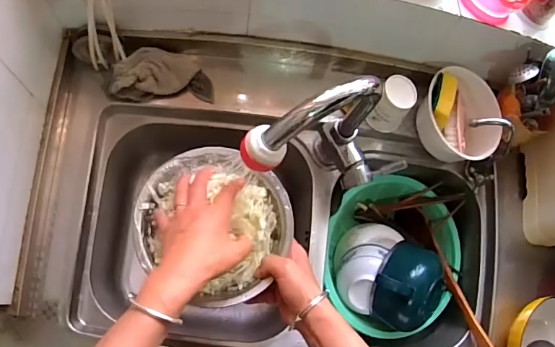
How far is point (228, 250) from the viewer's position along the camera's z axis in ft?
1.471

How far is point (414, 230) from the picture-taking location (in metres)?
0.802

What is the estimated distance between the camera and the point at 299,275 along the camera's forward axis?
48.9 centimetres

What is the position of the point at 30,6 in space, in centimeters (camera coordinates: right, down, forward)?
(-31.6, -23.6, 50.1)

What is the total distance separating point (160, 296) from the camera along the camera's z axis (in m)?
0.391

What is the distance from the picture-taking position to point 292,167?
74.2 centimetres

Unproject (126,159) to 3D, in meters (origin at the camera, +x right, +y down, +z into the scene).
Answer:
(-0.243, -0.023, 0.692)

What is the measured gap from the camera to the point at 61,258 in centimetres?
58.9

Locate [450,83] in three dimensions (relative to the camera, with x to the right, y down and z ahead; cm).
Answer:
(27.7, -13.7, 64.6)

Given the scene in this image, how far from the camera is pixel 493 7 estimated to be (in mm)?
569

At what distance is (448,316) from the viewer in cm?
75.7

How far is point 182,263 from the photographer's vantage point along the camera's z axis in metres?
0.416
